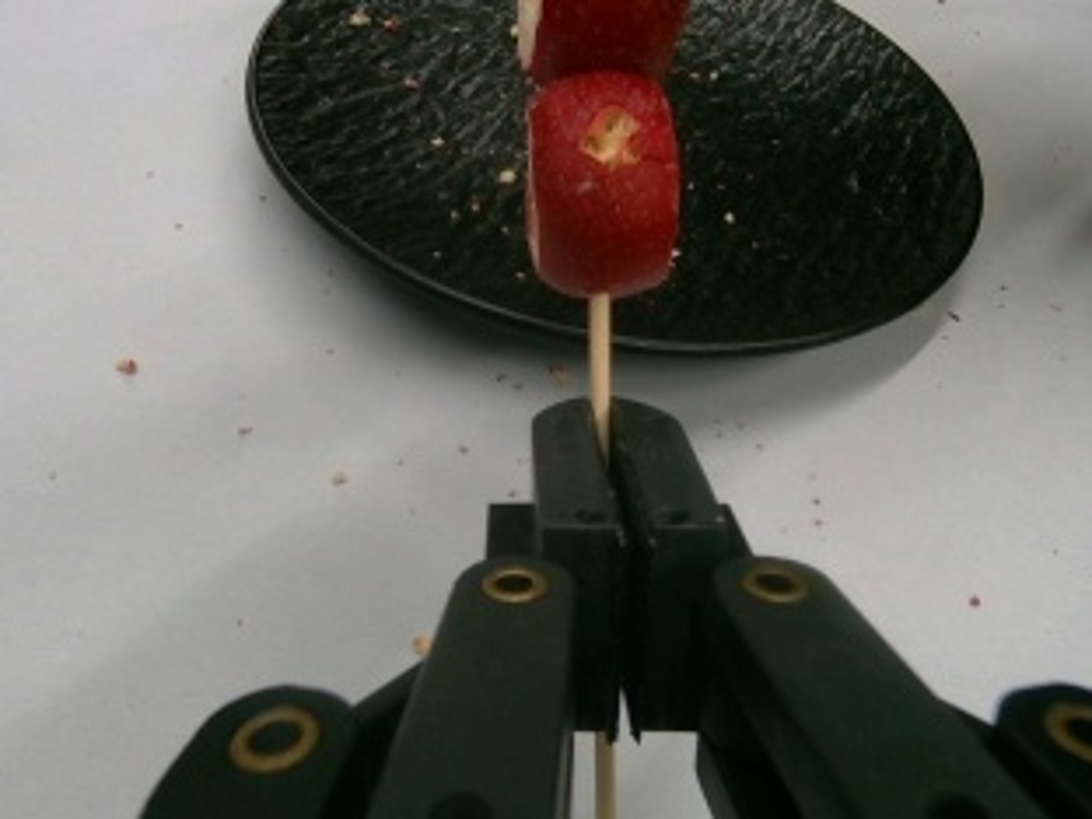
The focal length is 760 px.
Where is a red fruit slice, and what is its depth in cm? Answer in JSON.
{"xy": [600, 131], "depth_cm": 8.8}
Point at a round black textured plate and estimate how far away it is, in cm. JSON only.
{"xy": [827, 152], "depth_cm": 22.9}
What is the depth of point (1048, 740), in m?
0.06
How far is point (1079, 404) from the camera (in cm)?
19.5
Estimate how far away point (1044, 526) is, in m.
0.17
